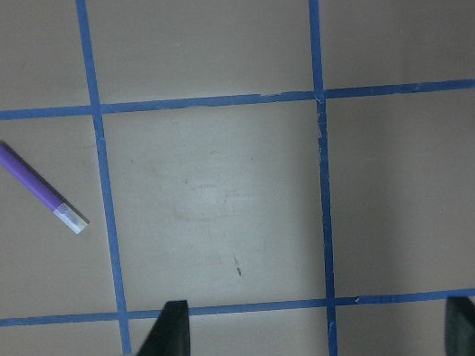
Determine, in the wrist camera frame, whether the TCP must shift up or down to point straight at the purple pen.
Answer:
up
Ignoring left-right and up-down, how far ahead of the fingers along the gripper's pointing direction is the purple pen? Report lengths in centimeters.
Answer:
approx. 29.0 cm
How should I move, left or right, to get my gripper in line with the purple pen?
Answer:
left
